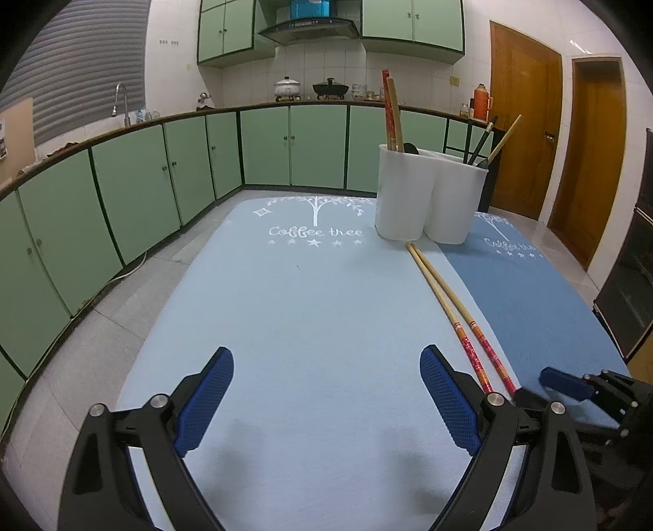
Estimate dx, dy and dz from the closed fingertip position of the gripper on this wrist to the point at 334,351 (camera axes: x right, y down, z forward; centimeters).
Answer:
(0.7, 2.3, 6.2)

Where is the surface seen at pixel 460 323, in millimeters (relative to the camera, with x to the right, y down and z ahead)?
(130, 44, 215)

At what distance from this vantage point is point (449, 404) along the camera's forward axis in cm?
7.8

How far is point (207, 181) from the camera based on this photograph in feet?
5.228

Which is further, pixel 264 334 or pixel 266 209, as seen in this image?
pixel 266 209

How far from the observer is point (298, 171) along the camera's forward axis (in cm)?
193.8

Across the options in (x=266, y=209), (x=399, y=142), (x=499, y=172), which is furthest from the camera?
(x=499, y=172)

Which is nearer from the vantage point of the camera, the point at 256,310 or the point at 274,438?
the point at 274,438

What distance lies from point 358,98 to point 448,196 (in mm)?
1792

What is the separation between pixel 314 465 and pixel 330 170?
1.998 m

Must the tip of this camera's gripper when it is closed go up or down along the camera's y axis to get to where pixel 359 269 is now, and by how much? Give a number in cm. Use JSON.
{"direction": "up", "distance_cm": 4.5}

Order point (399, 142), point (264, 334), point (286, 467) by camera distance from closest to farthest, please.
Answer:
point (286, 467) < point (264, 334) < point (399, 142)

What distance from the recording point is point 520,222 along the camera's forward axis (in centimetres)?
186.0

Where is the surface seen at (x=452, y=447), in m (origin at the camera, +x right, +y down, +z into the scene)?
(0.085, 0.113, 0.123)

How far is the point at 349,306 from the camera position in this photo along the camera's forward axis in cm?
23.4

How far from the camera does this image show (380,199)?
32.2 centimetres

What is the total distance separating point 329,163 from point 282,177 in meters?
0.431

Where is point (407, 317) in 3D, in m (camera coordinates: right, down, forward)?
(0.075, 0.037, 0.221)

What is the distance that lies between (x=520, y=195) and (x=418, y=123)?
1.475m

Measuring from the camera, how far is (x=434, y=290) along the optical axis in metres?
0.251

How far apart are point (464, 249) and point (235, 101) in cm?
281.7

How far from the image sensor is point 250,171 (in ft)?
6.641

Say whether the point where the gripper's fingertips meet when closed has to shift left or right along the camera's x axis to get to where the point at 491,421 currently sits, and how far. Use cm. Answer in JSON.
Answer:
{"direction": "right", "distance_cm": 5.3}

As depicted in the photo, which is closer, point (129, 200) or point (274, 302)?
point (274, 302)

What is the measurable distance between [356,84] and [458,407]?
2.096m

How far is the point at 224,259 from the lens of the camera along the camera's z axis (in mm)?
290

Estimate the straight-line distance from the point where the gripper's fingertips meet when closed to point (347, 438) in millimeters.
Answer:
68
